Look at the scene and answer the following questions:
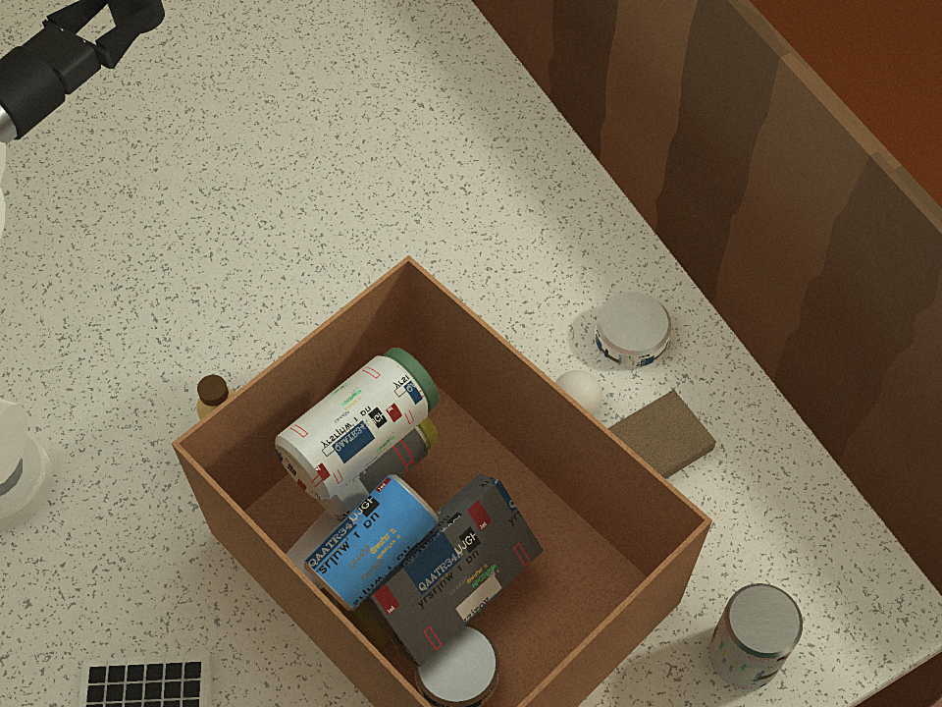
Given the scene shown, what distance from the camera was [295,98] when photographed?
5.685 feet

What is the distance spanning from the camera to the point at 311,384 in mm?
1366

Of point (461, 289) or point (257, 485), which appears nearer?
point (257, 485)

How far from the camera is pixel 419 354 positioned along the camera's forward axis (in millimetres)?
1500

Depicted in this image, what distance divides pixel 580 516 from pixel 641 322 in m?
0.237

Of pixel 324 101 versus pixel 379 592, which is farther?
pixel 324 101

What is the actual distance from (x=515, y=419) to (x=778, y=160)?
43.1 cm

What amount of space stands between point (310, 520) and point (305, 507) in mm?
17

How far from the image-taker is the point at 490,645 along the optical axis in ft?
4.378

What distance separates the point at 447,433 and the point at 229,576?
0.926 ft

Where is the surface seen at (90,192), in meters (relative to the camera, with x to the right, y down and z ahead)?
(-0.469, -0.198, 1.659)

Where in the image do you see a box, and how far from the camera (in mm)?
(665, 434), 1467 mm

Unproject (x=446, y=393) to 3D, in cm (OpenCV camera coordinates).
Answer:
(-2.7, 4.5, 151.2)

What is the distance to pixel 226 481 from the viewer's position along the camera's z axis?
4.486 feet

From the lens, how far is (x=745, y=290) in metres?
1.733

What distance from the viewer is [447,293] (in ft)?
4.346

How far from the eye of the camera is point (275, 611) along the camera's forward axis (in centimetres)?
139.2

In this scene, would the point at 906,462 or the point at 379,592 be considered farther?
the point at 906,462
